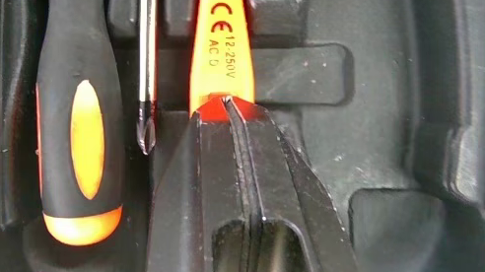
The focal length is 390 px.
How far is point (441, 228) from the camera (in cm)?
10.8
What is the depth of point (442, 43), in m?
0.11
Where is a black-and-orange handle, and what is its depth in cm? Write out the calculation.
Position in the image: (79, 95)
Opposite edges: (38, 94), (120, 90)
Apparent size = sqrt((120 - 38)^2 + (94 - 90)^2) = 82 px
True size ≈ 2.1 cm
Distance = focal length * true size / apparent size = 390 * 2.1 / 82 = 10.0 cm
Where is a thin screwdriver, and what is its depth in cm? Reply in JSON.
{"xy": [221, 72], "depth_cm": 10.2}
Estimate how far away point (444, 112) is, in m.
0.11
